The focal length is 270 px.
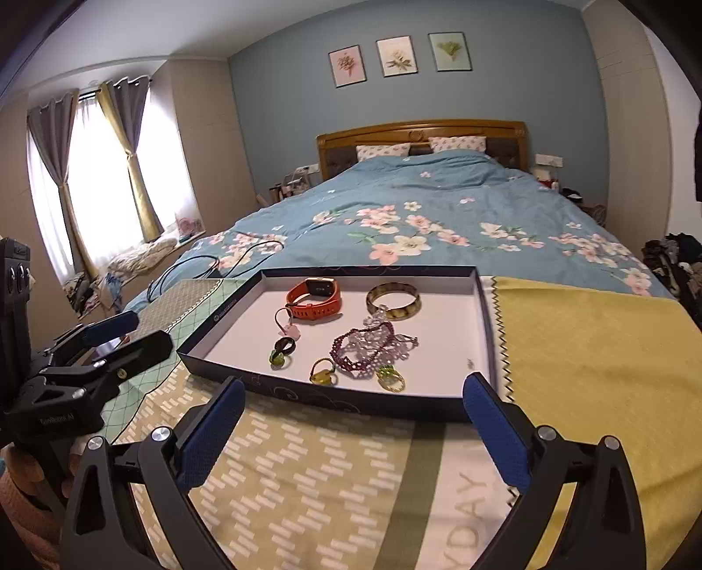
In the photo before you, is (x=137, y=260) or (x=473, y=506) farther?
(x=137, y=260)

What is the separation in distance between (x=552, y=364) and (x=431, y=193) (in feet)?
3.537

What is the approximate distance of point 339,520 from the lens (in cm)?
12.4

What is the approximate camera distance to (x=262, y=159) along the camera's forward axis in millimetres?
2528

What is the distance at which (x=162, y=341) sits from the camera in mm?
125

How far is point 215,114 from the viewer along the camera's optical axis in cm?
200.5

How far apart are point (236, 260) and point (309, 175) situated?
77.36 inches

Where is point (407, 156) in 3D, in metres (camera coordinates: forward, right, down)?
(1.862, 0.435, -1.158)

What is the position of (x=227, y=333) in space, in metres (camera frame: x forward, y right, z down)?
(0.312, -0.156, 0.037)

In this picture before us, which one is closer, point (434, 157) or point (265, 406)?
point (265, 406)

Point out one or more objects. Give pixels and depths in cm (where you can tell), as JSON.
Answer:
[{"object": "patterned cloth", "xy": [306, 474], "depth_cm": 15.6}, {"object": "cord", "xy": [289, 327]}, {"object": "green stone", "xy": [280, 358], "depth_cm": 25.3}, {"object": "yellow-stoned ring", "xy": [323, 373]}, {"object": "horn-coloured bangle", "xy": [393, 301]}, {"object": "shallow dark tray", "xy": [480, 307], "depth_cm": 24.9}]

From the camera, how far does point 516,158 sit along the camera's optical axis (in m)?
1.593

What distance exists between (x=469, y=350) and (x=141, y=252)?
243.7 cm

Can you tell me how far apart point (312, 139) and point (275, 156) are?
482 mm

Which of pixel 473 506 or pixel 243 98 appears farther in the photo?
pixel 243 98

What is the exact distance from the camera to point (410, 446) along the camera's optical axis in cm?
16.3

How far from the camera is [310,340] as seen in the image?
27.7cm

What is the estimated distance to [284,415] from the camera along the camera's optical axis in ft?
0.662
